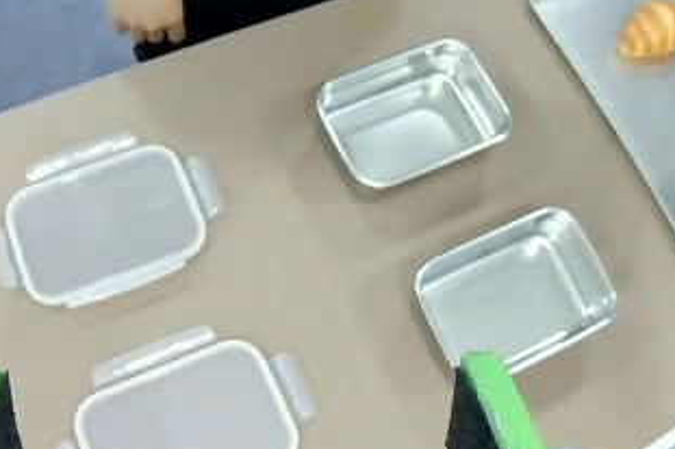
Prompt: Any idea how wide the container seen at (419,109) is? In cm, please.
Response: 12.4 cm wide.

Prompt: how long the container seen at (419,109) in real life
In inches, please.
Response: 7.2 in.

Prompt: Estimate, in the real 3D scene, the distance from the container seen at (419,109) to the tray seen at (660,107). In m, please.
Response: My estimate is 0.307 m.

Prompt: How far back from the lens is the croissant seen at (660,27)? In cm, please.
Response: It's roughly 84.3 cm from the lens.

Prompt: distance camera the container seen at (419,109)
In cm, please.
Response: 84.3 cm, roughly.

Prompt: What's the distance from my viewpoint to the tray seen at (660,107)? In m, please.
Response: It's 0.847 m away.

